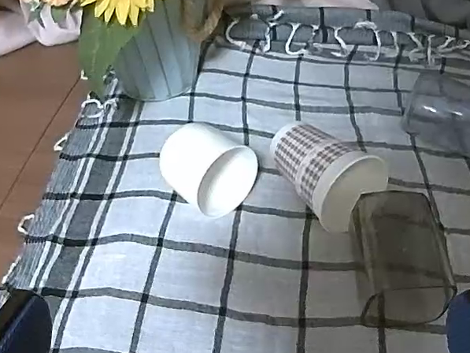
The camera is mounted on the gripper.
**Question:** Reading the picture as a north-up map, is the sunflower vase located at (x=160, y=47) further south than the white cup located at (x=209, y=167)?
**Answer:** no

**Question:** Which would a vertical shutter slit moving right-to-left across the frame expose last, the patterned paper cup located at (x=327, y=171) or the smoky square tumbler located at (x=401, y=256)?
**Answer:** the patterned paper cup

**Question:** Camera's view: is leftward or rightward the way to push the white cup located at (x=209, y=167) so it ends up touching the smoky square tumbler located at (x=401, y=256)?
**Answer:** rightward

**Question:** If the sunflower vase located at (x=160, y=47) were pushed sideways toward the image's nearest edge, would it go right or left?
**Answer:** left

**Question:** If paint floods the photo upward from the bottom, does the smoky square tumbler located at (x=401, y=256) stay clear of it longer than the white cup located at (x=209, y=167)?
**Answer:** no

